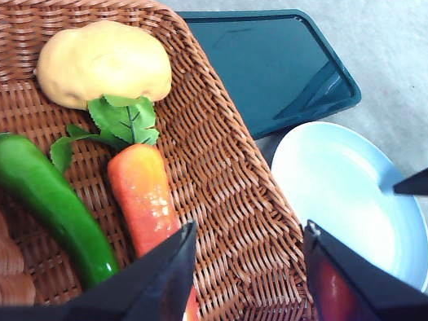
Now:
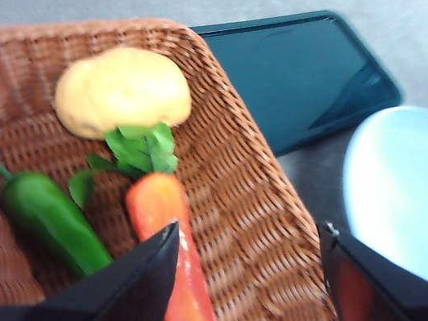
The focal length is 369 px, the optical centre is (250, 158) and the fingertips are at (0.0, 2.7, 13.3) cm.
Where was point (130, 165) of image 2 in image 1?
[113, 134]
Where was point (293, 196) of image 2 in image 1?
[268, 172]
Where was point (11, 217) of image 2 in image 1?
out of view
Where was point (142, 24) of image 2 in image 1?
[126, 1]
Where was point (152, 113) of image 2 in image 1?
[136, 86]
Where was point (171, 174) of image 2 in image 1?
[153, 146]
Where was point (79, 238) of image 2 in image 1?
[63, 200]
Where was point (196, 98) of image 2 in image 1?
[175, 78]
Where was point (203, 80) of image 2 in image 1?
[184, 60]
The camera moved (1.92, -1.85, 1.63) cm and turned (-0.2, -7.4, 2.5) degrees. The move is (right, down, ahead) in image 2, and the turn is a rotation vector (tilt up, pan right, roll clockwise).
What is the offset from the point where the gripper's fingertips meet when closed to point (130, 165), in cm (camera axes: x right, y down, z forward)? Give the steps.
In image 1: (113, 134)
Lens distortion: small
With the camera's turn undone = (113, 134) rotated by (0.2, 7.4, -2.5) degrees = (164, 138)
Shift in x = 164 - 130 = 34 px
Pixels from centre = 164 - 250 = -86 px
Depth = (focal length * move right - pixels from centre * move ahead) / shift = (369 * 1.92 - (-86) * 1.63) / 34 = (708.48 - (-140.18)) / 34 = 848.66 / 34 = 25.0 cm
Right of the camera = (x - centre x) * depth / focal length = (130 - 250) * 25.0 / 369 = -8.1 cm
Down from the camera = (y - centre y) * depth / focal length = (165 - 158) * 25.0 / 369 = 0.5 cm
Offset = (right, down, depth) - fingertips = (-8.1, 0.5, 25.0) - (0.0, 2.7, 13.3) = (-8.1, -2.2, 11.7) cm
Is that point where the fingertips would close? no
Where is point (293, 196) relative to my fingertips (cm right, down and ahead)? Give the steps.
In image 1: (268, 172)
Lens distortion: small
With the camera's turn undone = (268, 172) rotated by (0.2, 7.4, -2.5) degrees = (317, 169)
Shift in y = 169 - 196 = -27 px
Pixels from centre = 169 - 158 = 11 px
Depth = (focal length * move down - pixels from centre * move ahead) / shift = (369 * (-1.85) - 11 * 1.63) / (-27) = (-682.65 - 17.93) / (-27) = -700.58 / (-27) = 25.9 cm
Right of the camera = (x - centre x) * depth / focal length = (293 - 250) * 25.9 / 369 = 3.0 cm
Down from the camera = (y - centre y) * depth / focal length = (196 - 158) * 25.9 / 369 = 2.7 cm
Offset = (right, down, depth) - fingertips = (3.0, 2.7, 25.9) - (0.0, 2.7, 13.3) = (3.0, 0.0, 12.6) cm
Is that point where the fingertips would close? no
